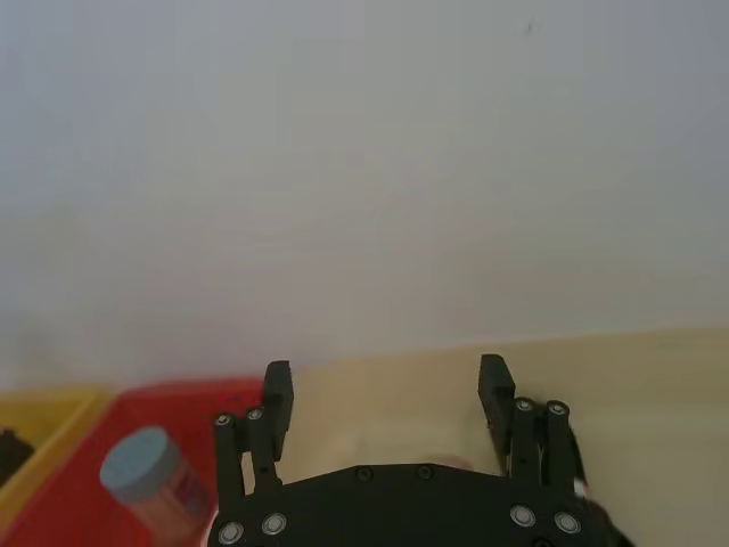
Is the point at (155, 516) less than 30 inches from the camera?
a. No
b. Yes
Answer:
b. Yes
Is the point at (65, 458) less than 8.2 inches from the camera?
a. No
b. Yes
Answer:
a. No
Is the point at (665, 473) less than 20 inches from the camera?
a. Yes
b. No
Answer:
a. Yes
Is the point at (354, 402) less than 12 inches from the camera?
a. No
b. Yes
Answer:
a. No
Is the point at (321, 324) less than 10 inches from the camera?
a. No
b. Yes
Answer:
a. No
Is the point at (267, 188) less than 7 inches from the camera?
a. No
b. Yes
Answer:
a. No
